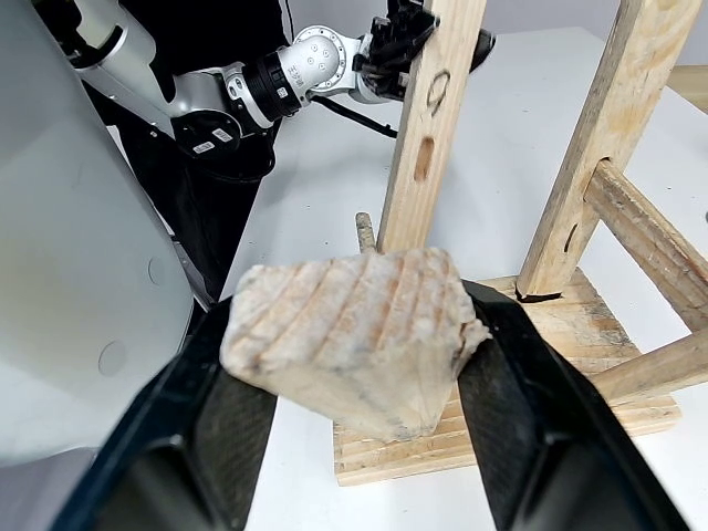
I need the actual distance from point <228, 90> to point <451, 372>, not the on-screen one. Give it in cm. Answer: About 36.7 centimeters
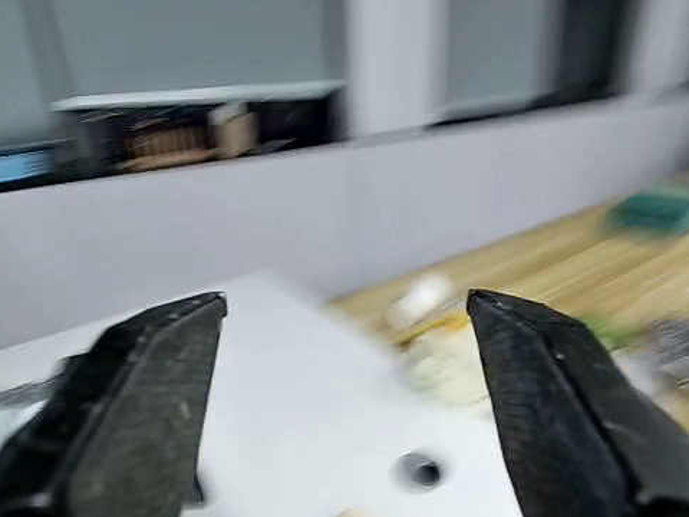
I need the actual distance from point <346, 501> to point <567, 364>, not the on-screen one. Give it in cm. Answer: About 46.8 centimeters
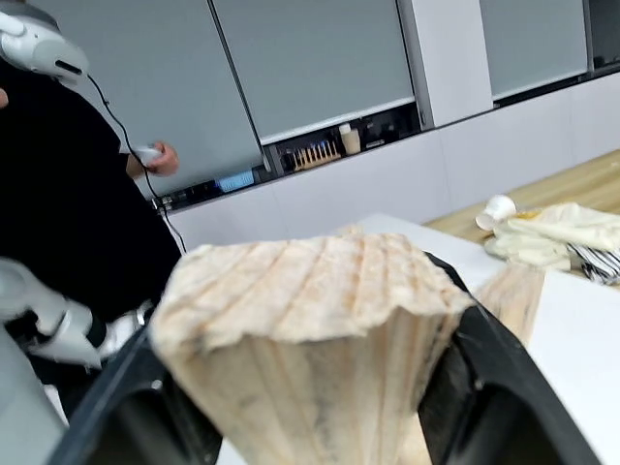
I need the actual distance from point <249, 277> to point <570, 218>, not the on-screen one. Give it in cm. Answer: About 68.2 centimeters
